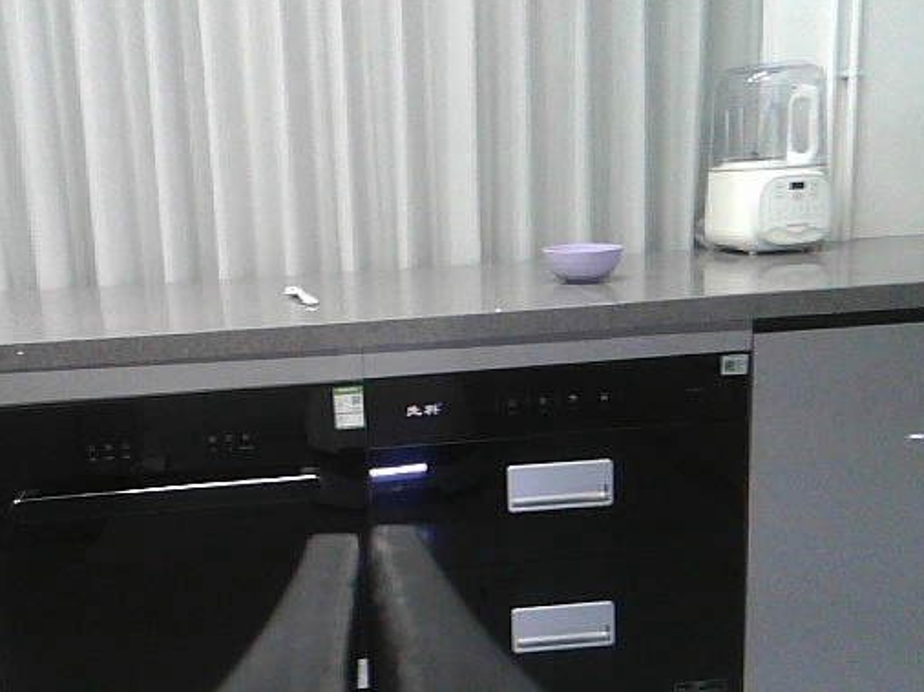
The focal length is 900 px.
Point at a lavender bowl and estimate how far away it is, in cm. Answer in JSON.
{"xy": [583, 262], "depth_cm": 149.9}
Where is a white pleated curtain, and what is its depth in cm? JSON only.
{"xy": [252, 112], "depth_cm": 186.4}
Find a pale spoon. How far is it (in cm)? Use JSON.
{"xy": [302, 293], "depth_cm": 154.1}
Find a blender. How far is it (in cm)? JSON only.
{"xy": [766, 156], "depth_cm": 181.4}
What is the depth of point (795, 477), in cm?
140.3
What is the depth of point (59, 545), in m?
1.331
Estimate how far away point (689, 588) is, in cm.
143.8
